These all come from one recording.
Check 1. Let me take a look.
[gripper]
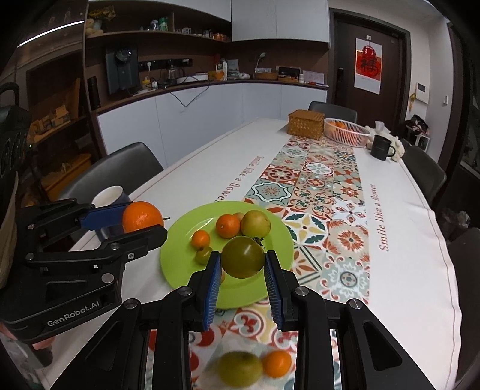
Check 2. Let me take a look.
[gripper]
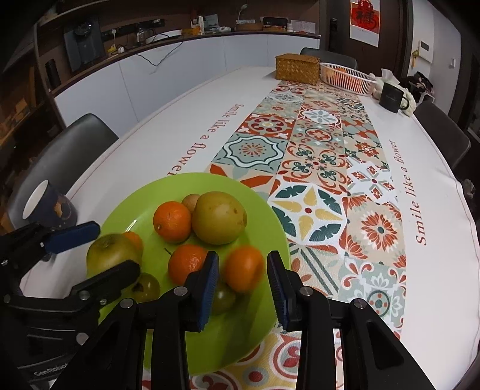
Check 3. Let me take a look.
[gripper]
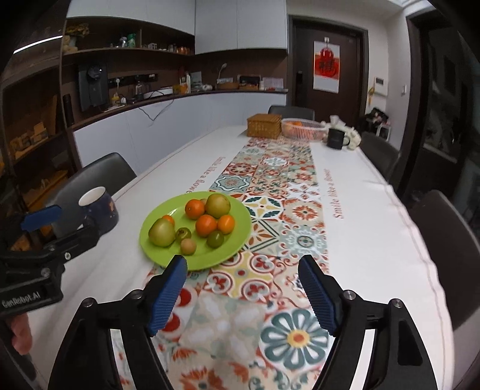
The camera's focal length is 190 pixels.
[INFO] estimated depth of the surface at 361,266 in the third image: 11 inches
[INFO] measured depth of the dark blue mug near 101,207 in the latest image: 12 inches
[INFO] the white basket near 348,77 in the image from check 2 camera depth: 18 inches
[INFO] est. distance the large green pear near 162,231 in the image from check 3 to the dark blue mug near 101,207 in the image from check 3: 7 inches
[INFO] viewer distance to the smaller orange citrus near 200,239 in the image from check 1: 11 inches
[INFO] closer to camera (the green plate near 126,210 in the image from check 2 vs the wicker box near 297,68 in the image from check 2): the green plate
